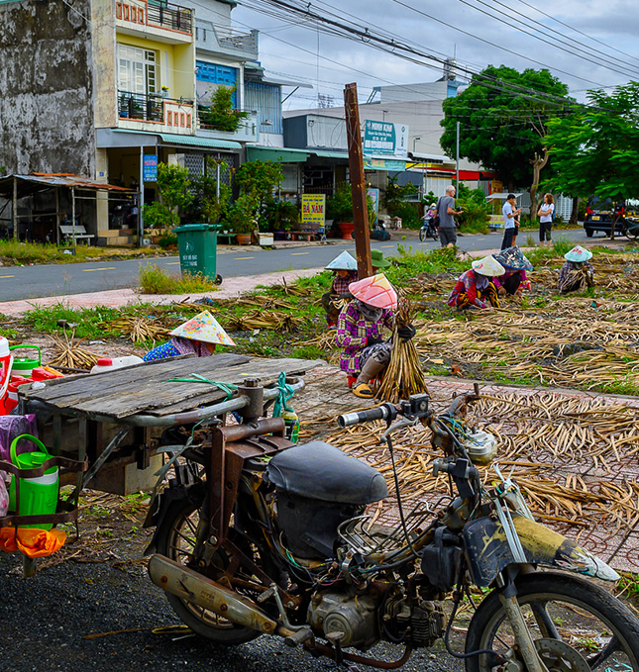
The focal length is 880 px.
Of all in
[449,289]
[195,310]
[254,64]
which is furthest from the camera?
[254,64]

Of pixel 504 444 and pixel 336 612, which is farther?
pixel 504 444

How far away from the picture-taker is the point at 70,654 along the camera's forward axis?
348 cm

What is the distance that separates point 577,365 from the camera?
887 cm

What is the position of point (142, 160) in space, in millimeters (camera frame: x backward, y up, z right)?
(-29005, 5717, -5782)

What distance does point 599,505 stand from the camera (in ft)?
17.0

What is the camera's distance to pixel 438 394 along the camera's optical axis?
789 centimetres

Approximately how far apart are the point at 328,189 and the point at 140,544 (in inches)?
1480

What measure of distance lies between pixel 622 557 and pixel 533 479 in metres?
1.06

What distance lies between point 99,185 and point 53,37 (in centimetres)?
689

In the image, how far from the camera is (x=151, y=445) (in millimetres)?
3571

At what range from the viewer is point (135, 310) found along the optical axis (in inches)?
489

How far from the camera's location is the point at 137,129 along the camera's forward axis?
30.7 m

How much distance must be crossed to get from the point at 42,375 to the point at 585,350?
6.69 meters

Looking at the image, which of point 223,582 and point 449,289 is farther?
point 449,289

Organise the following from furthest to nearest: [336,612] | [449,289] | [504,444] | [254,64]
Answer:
[254,64] > [449,289] > [504,444] > [336,612]

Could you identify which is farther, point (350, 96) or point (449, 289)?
point (449, 289)

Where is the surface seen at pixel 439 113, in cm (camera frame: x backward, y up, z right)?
(-6710, 1689, 909)

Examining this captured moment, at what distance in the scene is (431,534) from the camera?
115 inches

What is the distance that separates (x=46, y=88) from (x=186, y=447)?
31148mm

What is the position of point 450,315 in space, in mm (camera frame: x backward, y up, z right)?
(-12660, 298, 1880)

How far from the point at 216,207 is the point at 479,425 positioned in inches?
979

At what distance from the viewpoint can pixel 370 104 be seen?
6971 centimetres
